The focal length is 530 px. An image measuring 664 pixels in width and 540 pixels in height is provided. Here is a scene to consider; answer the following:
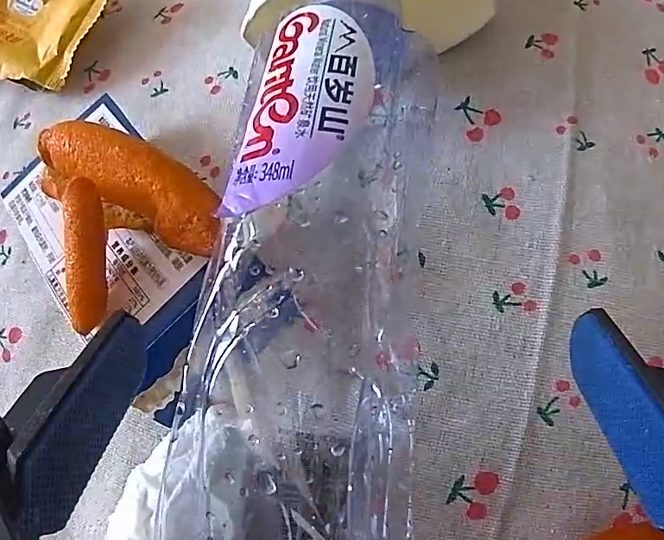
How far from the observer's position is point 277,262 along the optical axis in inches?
3.79

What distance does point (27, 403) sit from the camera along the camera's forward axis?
0.260ft

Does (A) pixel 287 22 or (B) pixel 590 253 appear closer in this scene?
(A) pixel 287 22

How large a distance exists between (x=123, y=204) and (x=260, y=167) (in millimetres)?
56

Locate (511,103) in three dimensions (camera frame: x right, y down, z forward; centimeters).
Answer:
(6.0, -5.5, 16.5)

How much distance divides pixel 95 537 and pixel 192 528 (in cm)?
8.2

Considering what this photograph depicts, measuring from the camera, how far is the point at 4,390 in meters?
0.159

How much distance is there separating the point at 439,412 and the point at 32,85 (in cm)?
21.1

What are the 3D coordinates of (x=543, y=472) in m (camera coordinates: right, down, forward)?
(0.055, 0.056, 0.128)

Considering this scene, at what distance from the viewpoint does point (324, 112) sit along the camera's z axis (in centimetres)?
10.5

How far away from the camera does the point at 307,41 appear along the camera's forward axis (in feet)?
0.379

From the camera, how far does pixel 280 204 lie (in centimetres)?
10.0

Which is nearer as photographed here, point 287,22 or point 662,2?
point 287,22

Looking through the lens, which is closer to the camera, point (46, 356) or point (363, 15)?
point (363, 15)

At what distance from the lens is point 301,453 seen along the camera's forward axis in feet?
0.292

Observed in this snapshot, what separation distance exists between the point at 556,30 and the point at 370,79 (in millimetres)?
108

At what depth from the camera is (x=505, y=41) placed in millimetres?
174

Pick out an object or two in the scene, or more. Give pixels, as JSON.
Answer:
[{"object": "crushed clear plastic bottle", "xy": [308, 384]}]
